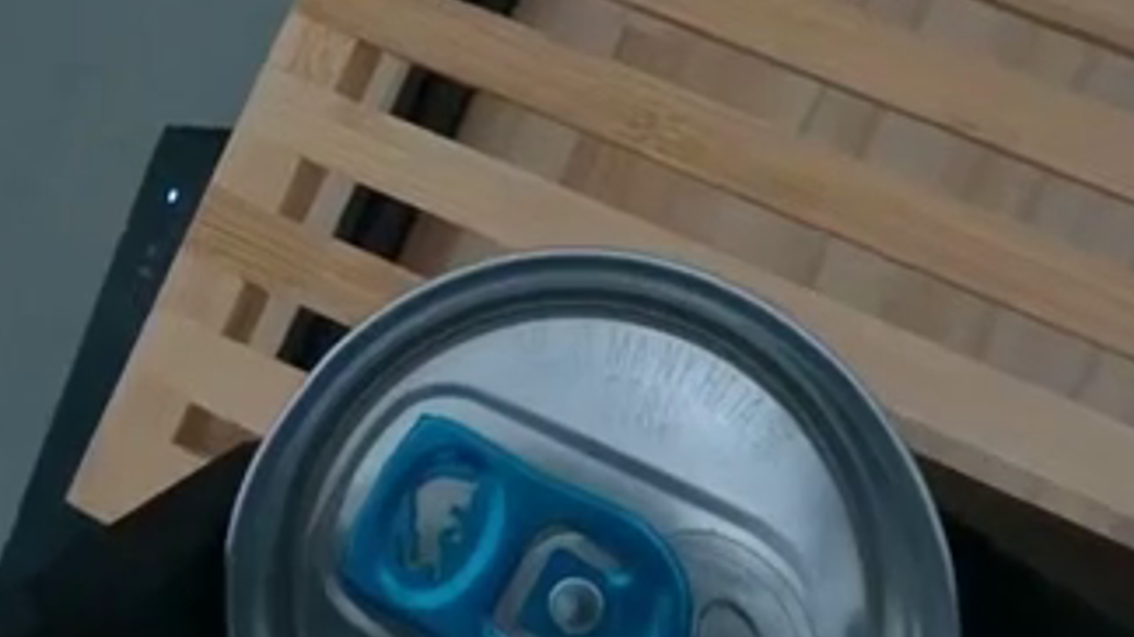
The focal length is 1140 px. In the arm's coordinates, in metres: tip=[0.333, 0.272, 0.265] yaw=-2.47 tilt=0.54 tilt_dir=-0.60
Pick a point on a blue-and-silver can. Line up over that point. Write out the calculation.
Blue-and-silver can: pixel (600, 621)
Where the gripper would land: (606, 510)
Offset right in the image ≈ 0.002 m
Offset up in the image ≈ -0.007 m
Image right, in the arm's axes = (cos(yaw), sin(yaw)) = (cos(-2.47), sin(-2.47)) = (-0.783, -0.622)
Image up, in the arm's axes = (-sin(yaw), cos(yaw)) = (0.622, -0.783)
Move = offset right · image right + offset up · image up = 0.002 · (-0.783, -0.622) + (-0.007) · (0.622, -0.783) = (-0.006, 0.004) m
Target = tip + move = (0.333, 0.272) + (-0.006, 0.004) = (0.327, 0.276) m
Distance to move = √((-0.006)² + 0.004²) = 0.007 m
Lined up before moving (within 0.02 m)? 0.007 < 0.02, so yes
